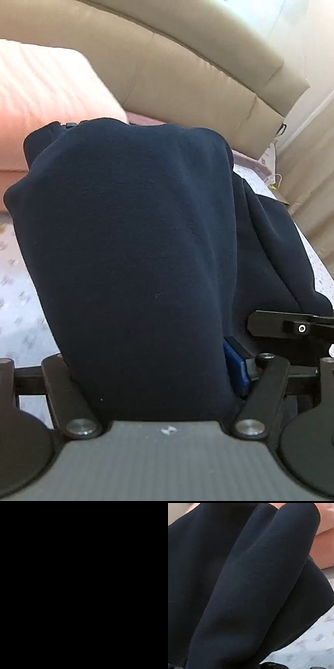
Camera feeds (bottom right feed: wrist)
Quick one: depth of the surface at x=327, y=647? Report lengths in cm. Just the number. 36.4
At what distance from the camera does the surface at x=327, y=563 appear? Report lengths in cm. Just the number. 45.8
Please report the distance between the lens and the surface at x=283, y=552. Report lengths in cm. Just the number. 9.7
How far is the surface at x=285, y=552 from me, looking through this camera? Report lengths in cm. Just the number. 9.7
